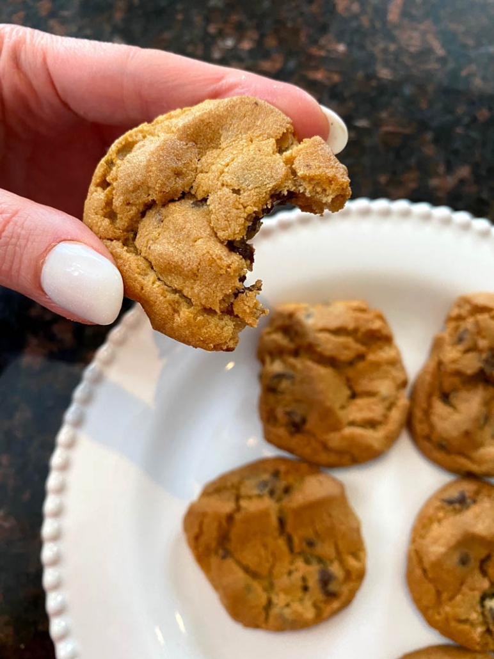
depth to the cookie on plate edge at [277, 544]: 22.0 cm
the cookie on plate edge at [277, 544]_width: 5.2 cm
